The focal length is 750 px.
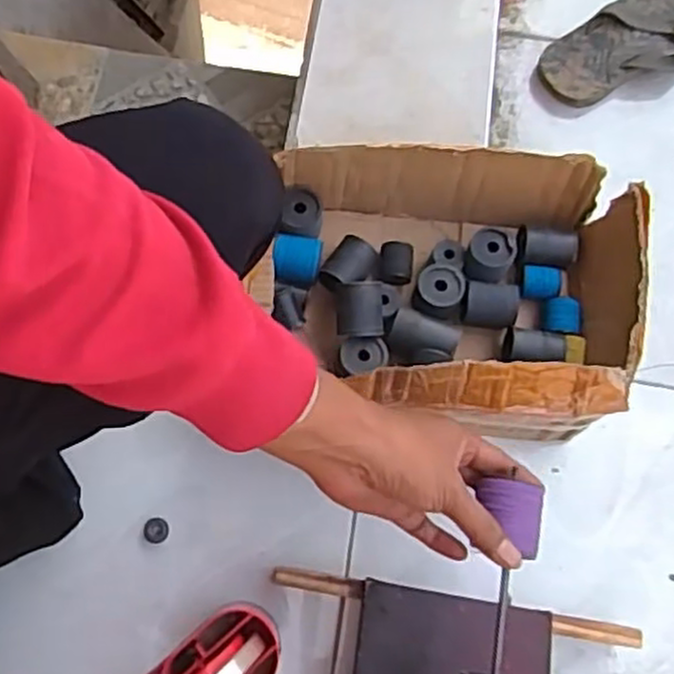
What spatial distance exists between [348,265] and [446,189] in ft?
0.411

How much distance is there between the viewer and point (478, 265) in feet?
2.429

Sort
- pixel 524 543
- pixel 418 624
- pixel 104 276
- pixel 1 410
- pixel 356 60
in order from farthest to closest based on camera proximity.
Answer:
1. pixel 356 60
2. pixel 418 624
3. pixel 524 543
4. pixel 1 410
5. pixel 104 276

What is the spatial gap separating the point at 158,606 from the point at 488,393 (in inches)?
13.60

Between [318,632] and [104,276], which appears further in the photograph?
[318,632]

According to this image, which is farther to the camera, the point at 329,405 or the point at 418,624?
the point at 418,624

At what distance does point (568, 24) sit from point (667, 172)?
209 mm

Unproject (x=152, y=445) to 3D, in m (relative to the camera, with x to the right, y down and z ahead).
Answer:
(-0.175, 0.102, 0.705)

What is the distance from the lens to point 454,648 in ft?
2.031

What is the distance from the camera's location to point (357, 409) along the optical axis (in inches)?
18.45

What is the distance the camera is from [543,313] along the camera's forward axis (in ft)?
2.473

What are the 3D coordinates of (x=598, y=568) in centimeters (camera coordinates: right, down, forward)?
(23.4, 20.7, 71.4)

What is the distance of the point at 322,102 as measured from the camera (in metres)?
0.780

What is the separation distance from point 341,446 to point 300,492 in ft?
0.840

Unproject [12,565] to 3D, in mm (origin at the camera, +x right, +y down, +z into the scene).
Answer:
(-293, 206, 670)

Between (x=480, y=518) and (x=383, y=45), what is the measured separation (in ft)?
1.778

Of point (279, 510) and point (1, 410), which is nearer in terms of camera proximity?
point (1, 410)

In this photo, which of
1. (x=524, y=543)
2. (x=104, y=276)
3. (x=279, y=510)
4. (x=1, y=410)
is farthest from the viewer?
(x=279, y=510)

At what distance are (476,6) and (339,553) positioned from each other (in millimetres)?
599

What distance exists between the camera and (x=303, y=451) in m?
0.457

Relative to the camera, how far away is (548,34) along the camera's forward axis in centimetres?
88.2

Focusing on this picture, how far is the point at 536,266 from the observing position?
759 millimetres

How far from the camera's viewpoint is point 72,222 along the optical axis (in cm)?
33.2
